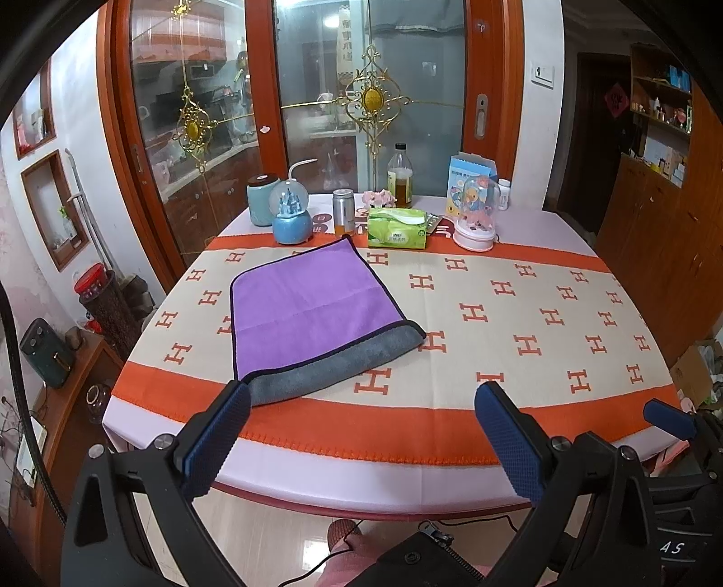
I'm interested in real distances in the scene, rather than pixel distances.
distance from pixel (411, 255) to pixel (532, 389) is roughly 38 cm
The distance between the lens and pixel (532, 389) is 35 cm.
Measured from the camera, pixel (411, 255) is 61 cm away.
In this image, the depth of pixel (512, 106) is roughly 62 cm.
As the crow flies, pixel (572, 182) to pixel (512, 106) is 279 cm.
